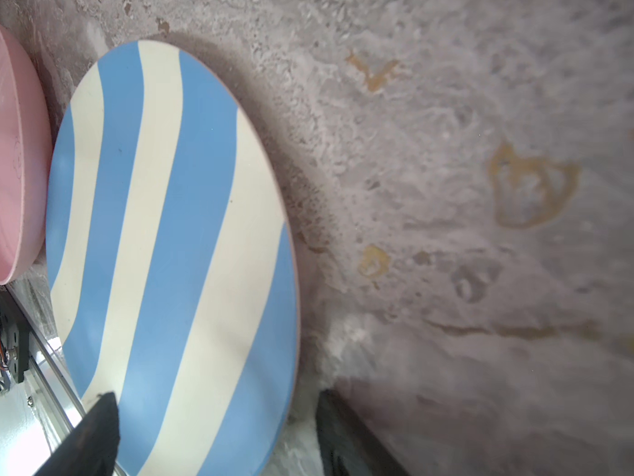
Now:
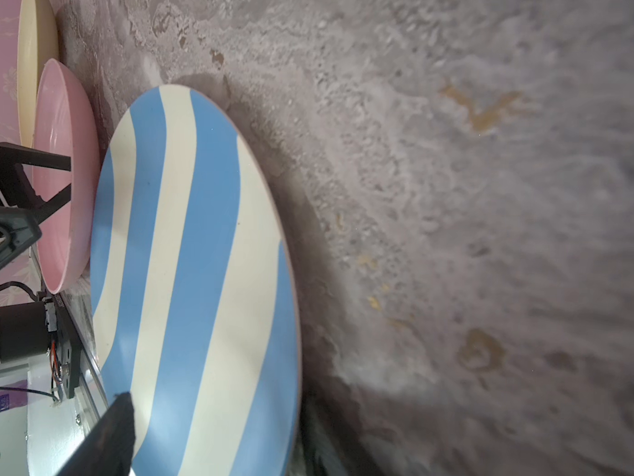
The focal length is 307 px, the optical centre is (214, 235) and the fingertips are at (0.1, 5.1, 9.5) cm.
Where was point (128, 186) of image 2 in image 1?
[93, 154]
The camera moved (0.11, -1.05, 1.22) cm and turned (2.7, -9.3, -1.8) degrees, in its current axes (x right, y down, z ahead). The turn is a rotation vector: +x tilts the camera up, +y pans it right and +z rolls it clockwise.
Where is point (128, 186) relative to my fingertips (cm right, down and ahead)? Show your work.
Same point in image 1: (93, 154)
Lens distortion: small, but non-square pixels can throw off triangulation
Estimated depth: about 19.3 cm
Right of the camera: about -5.4 cm
Down from the camera: about -2.8 cm
Offset = (right, down, depth) - fingertips = (-5.4, -2.8, 19.3) - (0.1, 5.1, 9.5) = (-5.5, -7.9, 9.8) cm
Would the fingertips close on that exact spot? no
